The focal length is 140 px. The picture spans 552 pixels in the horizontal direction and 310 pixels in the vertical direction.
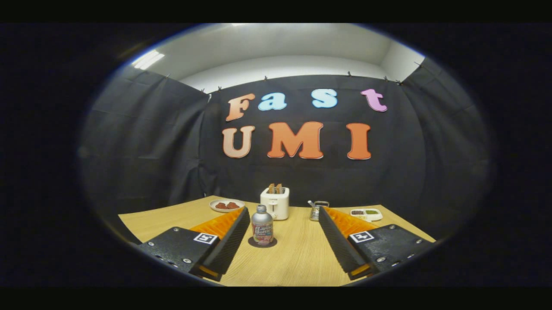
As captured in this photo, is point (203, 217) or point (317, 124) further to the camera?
point (317, 124)

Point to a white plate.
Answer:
(227, 205)

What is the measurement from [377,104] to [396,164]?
1.507 feet

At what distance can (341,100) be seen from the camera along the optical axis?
0.751 meters

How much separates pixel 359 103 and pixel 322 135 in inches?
13.95

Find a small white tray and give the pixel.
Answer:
(366, 213)

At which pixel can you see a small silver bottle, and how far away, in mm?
(262, 230), 370 mm

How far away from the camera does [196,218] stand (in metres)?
0.527

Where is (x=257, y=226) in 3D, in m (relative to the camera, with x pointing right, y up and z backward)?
(-0.068, -0.220, -0.369)

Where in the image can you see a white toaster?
(276,203)

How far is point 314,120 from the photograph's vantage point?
2.644 feet

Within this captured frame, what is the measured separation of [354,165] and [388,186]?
29.7cm

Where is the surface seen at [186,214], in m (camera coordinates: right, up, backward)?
(-0.465, -0.306, -0.537)

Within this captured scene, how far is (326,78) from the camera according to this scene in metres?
0.765

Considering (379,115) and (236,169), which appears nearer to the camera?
(379,115)

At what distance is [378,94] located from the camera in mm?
675

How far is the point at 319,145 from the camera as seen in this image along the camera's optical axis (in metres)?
0.805

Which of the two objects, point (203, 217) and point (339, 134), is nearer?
point (203, 217)

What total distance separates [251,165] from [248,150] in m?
0.122

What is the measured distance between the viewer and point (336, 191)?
787mm

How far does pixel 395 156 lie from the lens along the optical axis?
2.198 feet

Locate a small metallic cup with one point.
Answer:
(315, 210)

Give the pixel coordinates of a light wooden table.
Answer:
(297, 258)
